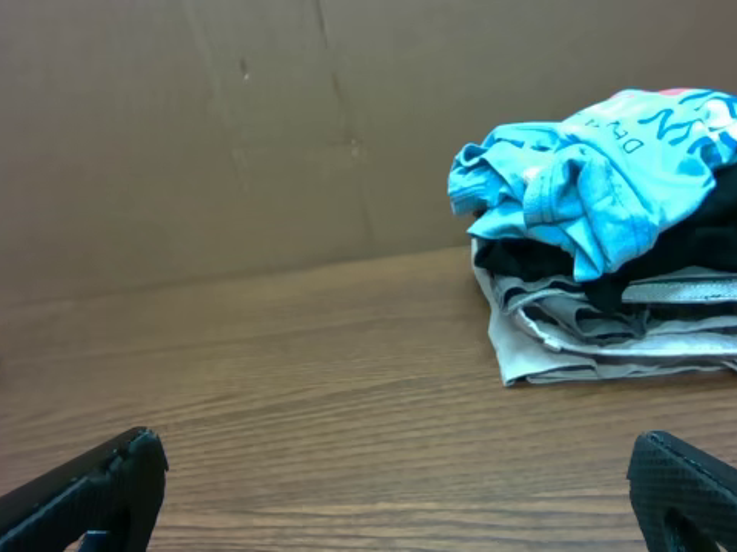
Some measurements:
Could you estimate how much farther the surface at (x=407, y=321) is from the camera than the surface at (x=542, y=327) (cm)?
about 13.6 centimetres

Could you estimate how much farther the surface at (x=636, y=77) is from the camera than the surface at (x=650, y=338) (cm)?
about 18.3 centimetres

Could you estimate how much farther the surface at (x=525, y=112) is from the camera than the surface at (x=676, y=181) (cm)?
about 22.3 centimetres

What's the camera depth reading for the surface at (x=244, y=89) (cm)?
about 58.2 centimetres

